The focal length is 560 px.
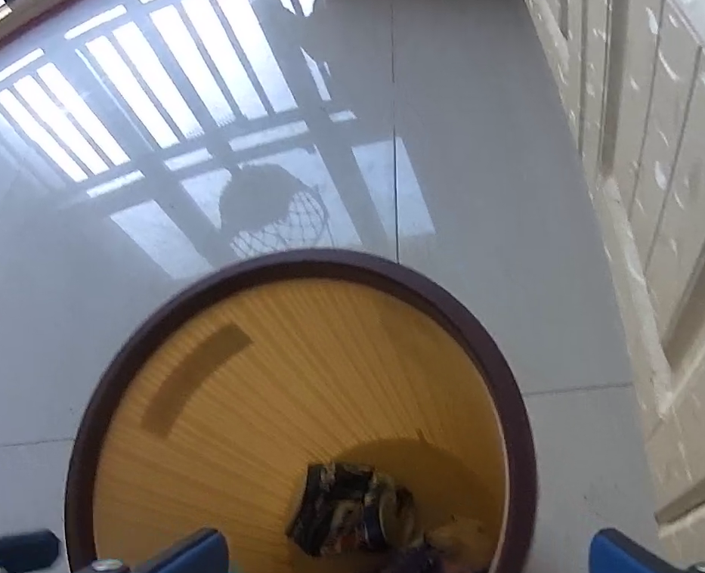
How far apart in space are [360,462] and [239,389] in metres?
0.16

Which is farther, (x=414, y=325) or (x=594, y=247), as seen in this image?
(x=594, y=247)

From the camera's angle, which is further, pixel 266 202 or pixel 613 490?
pixel 266 202

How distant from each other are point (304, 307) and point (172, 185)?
0.56 metres

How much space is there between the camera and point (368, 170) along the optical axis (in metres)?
0.69

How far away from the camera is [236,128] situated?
0.83 m

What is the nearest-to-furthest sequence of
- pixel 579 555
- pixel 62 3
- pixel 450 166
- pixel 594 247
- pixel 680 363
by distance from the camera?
pixel 680 363 → pixel 579 555 → pixel 594 247 → pixel 450 166 → pixel 62 3

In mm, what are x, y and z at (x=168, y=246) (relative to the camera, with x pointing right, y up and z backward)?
(-247, 61, -734)

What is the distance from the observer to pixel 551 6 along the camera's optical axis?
521mm

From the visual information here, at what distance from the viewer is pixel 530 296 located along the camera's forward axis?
21.06 inches

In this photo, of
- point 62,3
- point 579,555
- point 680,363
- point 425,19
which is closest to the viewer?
point 680,363

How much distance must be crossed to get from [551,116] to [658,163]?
413 millimetres

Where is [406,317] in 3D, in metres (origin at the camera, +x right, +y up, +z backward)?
(0.028, -0.016, -0.292)

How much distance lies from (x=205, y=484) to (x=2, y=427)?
0.51m

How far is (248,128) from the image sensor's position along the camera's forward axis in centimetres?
81.6

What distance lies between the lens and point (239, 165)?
0.78m

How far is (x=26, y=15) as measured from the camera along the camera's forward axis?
1.62m

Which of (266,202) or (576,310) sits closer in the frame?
(576,310)

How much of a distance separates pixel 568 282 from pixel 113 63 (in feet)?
3.61

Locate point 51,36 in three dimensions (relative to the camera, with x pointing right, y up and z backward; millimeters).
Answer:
(-941, 821, -1462)

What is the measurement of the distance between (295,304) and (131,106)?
849 millimetres

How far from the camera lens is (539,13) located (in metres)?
0.61

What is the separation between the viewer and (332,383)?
0.40 m
